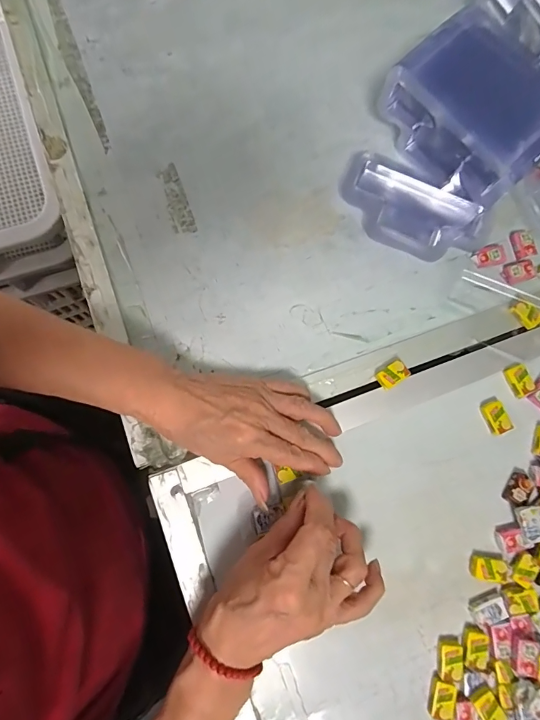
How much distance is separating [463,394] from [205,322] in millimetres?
235

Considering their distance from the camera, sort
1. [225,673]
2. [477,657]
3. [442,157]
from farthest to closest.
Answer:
[442,157] > [477,657] > [225,673]

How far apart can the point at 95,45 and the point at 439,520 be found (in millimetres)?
562

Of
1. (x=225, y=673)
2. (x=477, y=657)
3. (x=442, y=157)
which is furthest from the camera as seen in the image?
(x=442, y=157)

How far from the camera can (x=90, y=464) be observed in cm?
34.7

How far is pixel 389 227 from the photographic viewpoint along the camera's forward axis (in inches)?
14.88

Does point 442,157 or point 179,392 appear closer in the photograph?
point 179,392

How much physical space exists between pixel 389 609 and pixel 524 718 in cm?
11.8

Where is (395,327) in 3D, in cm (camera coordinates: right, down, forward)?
(11.3, -2.9, 36.8)

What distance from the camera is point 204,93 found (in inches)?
15.98

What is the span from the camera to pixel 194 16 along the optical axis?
42.3 centimetres

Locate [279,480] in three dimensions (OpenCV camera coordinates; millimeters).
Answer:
(8, 98, 329)

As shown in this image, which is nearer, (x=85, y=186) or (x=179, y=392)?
(x=179, y=392)

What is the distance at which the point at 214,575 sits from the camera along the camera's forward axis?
31.7 cm

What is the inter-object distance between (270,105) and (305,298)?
0.20 metres

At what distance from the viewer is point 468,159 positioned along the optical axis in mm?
360

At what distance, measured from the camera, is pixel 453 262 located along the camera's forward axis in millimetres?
380

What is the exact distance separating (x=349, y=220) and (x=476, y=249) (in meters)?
0.12

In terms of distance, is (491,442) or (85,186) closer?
(491,442)

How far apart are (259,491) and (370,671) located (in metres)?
0.17

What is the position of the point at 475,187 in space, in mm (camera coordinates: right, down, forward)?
(188, -158, 373)

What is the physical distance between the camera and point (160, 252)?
372mm

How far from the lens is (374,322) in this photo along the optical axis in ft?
1.21
